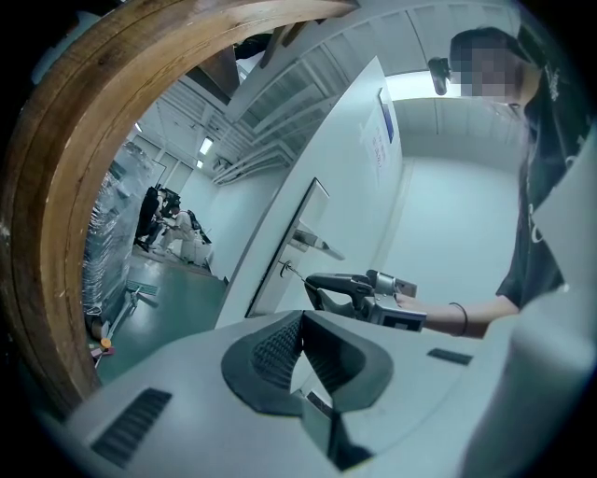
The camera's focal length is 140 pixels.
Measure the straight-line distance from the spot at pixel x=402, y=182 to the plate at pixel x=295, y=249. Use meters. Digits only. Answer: 1.18
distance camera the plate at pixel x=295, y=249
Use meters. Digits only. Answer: 0.31
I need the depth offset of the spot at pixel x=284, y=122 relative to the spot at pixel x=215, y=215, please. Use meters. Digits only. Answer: -2.33
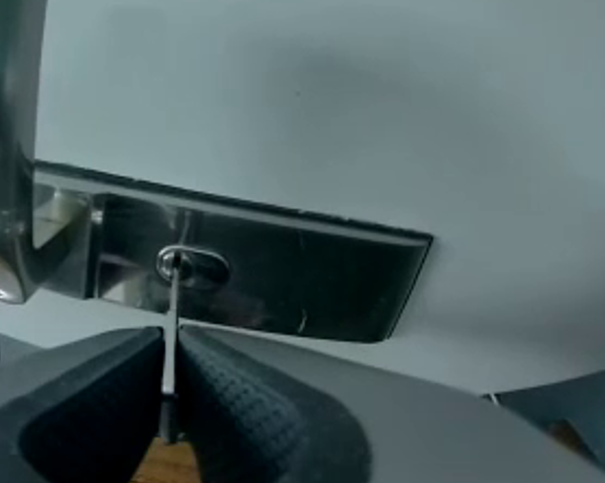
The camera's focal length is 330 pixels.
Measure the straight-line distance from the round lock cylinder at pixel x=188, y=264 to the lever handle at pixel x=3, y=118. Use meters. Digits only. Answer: 0.12
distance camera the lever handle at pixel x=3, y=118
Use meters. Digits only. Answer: 0.06
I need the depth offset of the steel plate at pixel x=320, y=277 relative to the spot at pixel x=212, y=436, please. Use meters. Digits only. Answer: 0.10
